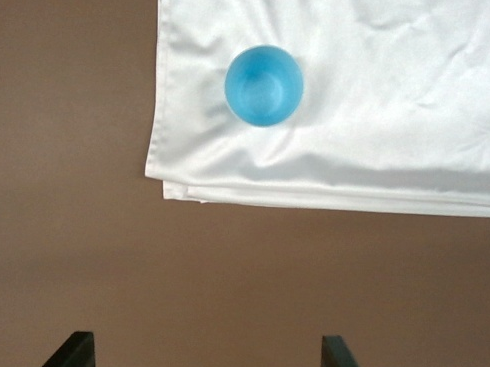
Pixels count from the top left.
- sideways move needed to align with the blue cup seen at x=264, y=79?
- 4.1 cm to the right
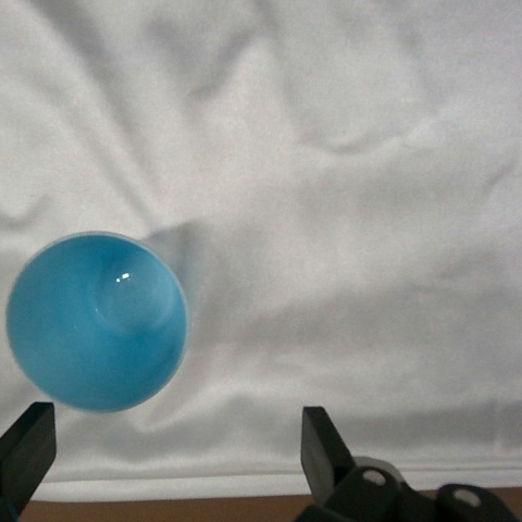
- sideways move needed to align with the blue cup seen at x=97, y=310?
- 5.5 cm to the left
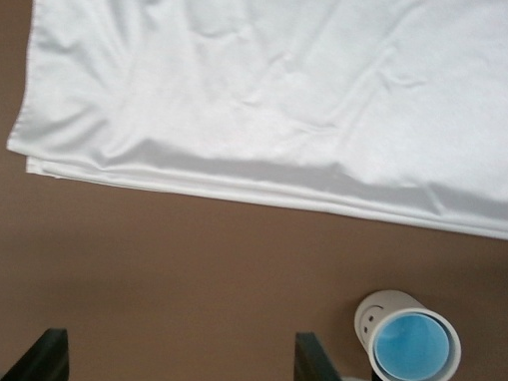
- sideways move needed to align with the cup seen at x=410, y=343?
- 25.6 cm to the right
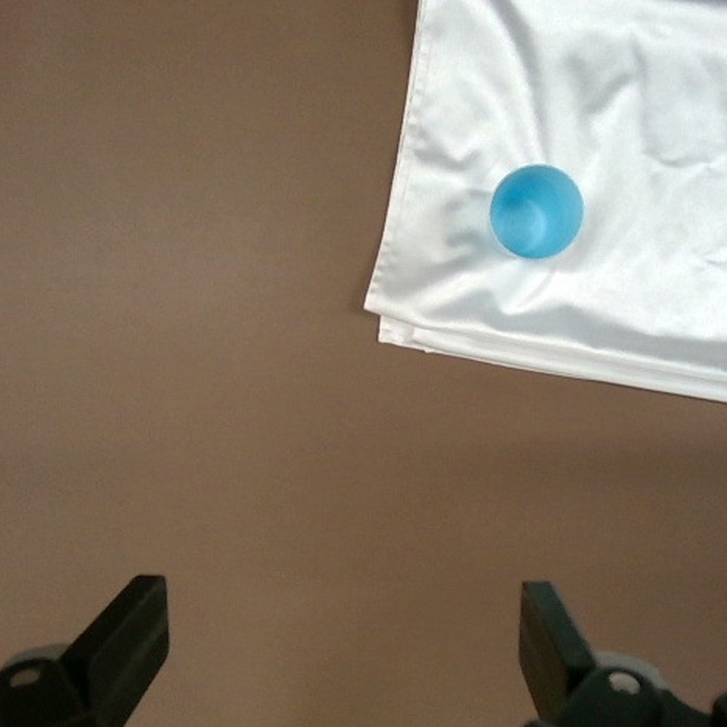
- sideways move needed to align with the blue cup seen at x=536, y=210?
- 13.3 cm to the right
